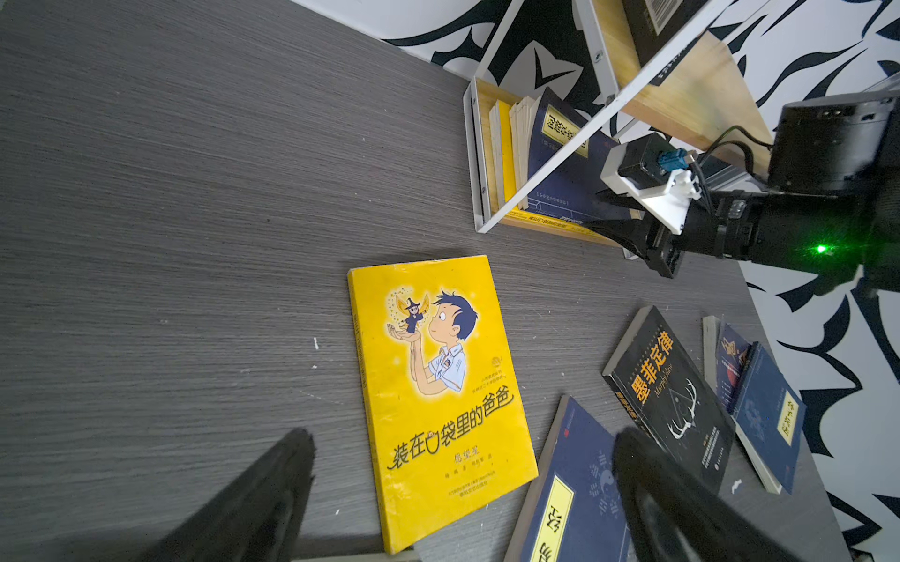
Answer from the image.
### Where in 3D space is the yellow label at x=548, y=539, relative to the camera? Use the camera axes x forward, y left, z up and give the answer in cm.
(29.4, -8.1, -23.7)

